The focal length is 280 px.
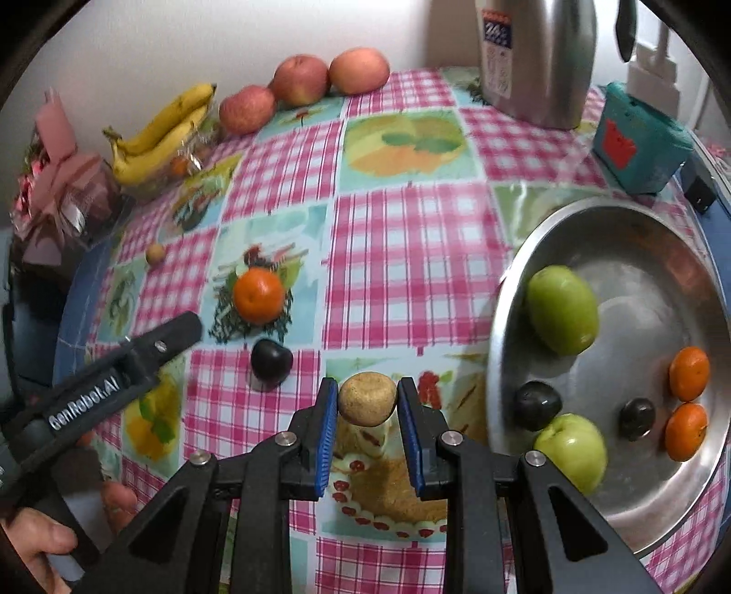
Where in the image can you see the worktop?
(411, 256)

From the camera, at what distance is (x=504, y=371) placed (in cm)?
11.8

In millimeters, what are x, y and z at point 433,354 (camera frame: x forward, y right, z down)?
(157, 40, 23)

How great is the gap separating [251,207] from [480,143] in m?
0.219

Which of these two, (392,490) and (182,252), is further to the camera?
(182,252)

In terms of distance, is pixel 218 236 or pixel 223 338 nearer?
pixel 223 338

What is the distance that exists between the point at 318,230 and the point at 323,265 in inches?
1.31

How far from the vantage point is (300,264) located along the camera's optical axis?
0.661 ft

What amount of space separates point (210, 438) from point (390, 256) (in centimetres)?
19.0

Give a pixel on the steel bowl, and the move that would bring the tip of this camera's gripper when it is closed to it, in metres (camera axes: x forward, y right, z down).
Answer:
(512,293), offset (-0.005, 0.072, -0.047)

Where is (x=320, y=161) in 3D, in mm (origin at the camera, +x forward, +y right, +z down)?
(234, -42, -144)

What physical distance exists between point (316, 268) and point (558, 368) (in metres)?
0.173

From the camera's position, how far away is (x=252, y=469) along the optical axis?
2.49 inches

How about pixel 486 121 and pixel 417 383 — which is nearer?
pixel 417 383

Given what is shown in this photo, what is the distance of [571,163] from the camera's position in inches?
6.77

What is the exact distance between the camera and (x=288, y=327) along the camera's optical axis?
18.7 centimetres

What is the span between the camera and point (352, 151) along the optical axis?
0.228 metres

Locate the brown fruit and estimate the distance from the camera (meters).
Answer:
(367,398), 0.111 meters

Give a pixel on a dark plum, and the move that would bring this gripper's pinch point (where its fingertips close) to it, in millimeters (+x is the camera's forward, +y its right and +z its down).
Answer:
[271,359], offset (32, -57, -9)

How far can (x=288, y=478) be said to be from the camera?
6.6 cm

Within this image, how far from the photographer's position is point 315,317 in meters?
0.185
